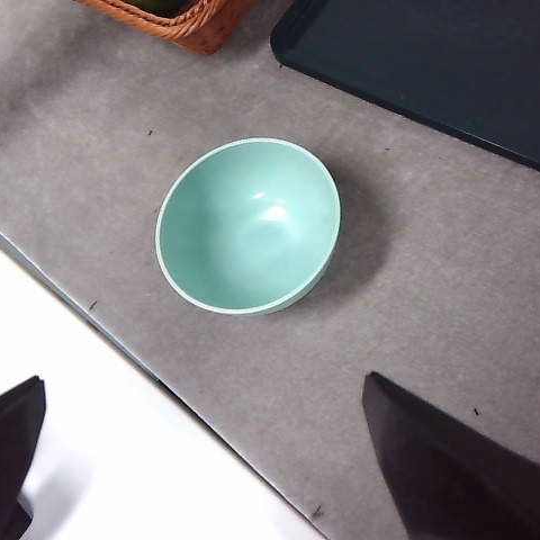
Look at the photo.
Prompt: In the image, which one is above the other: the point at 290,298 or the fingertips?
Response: the point at 290,298

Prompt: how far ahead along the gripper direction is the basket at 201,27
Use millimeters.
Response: 316 mm

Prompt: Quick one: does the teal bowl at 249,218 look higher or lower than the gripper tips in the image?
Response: higher

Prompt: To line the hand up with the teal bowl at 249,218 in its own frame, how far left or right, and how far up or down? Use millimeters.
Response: right 32 mm, then down 28 mm

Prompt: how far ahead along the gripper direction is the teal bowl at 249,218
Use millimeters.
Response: 254 mm

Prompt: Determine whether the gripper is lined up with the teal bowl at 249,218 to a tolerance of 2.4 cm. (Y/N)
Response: N

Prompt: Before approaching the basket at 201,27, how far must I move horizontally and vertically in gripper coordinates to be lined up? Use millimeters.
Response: left 2 mm, then up 102 mm

